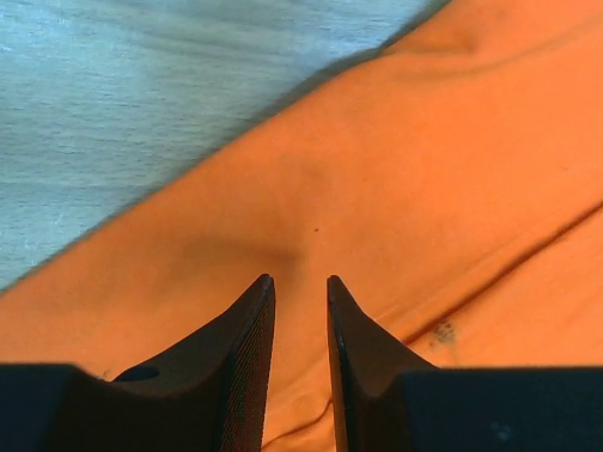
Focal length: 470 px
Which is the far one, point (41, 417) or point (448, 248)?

point (448, 248)

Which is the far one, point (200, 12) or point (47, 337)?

point (47, 337)

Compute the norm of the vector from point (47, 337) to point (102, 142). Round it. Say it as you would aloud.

seven centimetres

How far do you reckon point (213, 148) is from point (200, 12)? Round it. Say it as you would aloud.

four centimetres

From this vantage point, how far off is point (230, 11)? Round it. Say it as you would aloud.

fourteen centimetres

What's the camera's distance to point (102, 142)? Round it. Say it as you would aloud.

fifteen centimetres

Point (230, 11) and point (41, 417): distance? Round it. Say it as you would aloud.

fourteen centimetres

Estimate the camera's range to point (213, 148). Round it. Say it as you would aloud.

sixteen centimetres

